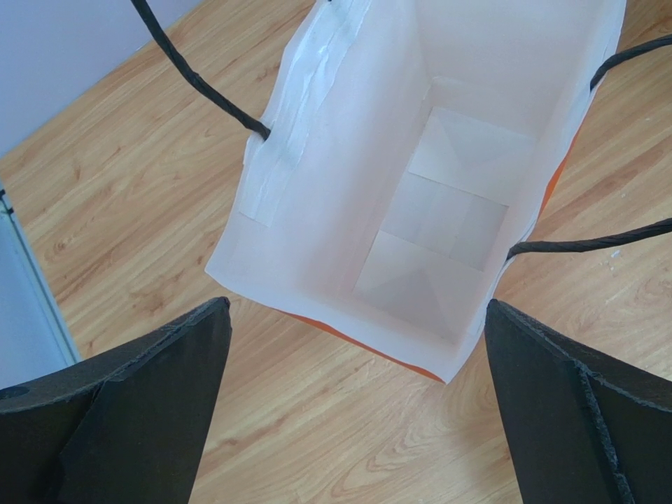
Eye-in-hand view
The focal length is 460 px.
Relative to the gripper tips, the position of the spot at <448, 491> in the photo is lower.
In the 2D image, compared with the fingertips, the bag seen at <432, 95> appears higher.
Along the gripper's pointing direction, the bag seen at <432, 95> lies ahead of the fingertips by 12.6 inches.
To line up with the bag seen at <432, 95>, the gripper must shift right.
